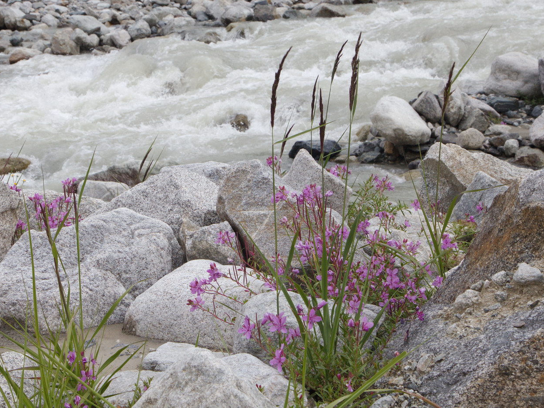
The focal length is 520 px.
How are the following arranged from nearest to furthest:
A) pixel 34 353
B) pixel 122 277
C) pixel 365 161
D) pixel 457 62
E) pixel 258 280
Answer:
pixel 34 353 < pixel 258 280 < pixel 122 277 < pixel 365 161 < pixel 457 62

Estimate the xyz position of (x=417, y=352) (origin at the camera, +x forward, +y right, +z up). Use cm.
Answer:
(216, 61, -62)

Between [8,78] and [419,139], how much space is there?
12.9m

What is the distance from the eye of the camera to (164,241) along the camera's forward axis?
4.20m

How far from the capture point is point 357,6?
844 inches

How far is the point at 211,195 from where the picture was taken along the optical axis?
5.06 m

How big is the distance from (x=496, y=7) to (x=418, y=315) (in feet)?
60.0

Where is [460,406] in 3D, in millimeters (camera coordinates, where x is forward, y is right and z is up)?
(1824, 669, -716)

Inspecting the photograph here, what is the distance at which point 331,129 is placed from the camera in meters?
11.4

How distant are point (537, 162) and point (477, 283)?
7663mm

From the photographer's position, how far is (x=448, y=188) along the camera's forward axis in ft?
17.9

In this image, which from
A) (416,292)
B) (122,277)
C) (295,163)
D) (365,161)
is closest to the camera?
(416,292)

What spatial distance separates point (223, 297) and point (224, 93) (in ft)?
36.2

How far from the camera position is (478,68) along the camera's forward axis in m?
14.0

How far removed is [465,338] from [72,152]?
10.3 metres

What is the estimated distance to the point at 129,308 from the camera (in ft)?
11.6

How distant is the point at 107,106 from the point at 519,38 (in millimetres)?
11608

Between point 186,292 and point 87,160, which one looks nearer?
point 186,292

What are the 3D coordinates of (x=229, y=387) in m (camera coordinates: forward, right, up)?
(1.89, -0.15, -0.67)

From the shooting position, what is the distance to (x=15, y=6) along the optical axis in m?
24.1

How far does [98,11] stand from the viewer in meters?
24.0

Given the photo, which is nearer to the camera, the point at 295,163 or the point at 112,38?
the point at 295,163

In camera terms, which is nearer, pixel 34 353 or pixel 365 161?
pixel 34 353
